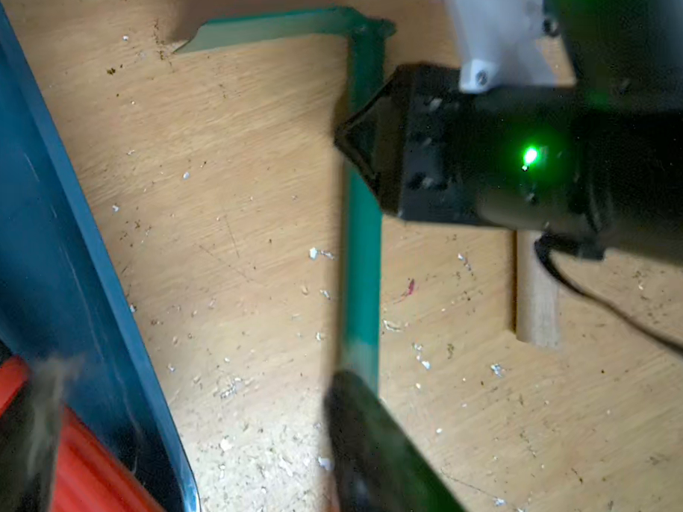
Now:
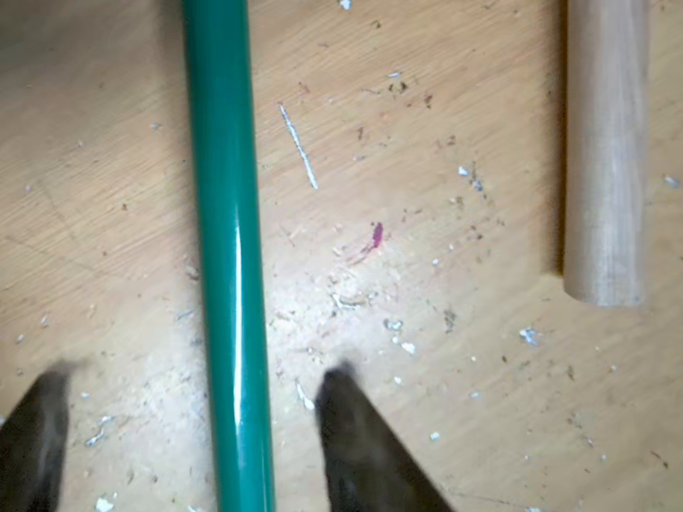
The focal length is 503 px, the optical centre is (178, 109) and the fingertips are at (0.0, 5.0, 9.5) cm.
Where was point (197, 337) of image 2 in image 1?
[303, 332]
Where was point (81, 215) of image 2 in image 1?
[245, 241]
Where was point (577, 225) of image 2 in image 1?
[522, 296]
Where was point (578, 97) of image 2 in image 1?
[522, 221]
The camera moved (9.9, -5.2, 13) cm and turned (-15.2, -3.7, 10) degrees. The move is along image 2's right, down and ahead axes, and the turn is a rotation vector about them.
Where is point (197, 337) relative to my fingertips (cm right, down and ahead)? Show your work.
Same point in image 1: (303, 332)
Lens distortion: small
With the camera's turn undone = (303, 332) rotated by (15.2, 3.7, -10) degrees = (352, 164)
Parallax in y = 164 − 337 = -173 px
Pixels from centre = 164 − 109 = 55 px
Depth = (focal length × move down − pixels from centre × move ahead) / parallax = (503 × (-5.2) − 55 × 13) / (-173) = (-2615.6 − 715) / (-173) = -3330.6 / (-173) = 19.3 cm
Right of the camera ≈ 0.7 cm
Down from the camera ≈ 8.2 cm
From the fingertips = (right, down, depth) − fingertips = (0.7, 8.2, 19.3) − (0.0, 5.0, 9.5) = (0.7, 3.2, 9.8) cm
Between the fingers? no
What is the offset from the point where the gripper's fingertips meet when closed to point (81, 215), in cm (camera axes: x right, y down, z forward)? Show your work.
Same point in image 1: (245, 241)
Lens distortion: small
With the camera's turn undone = (245, 241) rotated by (15.2, 3.7, -10) degrees = (286, 90)
Parallax in x = 286 − 81 = 205 px
Pixels from centre = 286 − 178 = 108 px
Depth = (focal length × move right − pixels from centre × move ahead) / parallax = (503 × 9.9 − 108 × 13) / 205 = (4979.7 − 1404) / 205 = 3575.7 / 205 = 17.4 cm
Right of the camera ≈ -3.4 cm
Down from the camera ≈ 3.5 cm
From the fingertips = (right, down, depth) − fingertips = (-3.4, 3.5, 17.4) − (0.0, 5.0, 9.5) = (-3.4, -1.5, 7.9) cm
Between the fingers? no
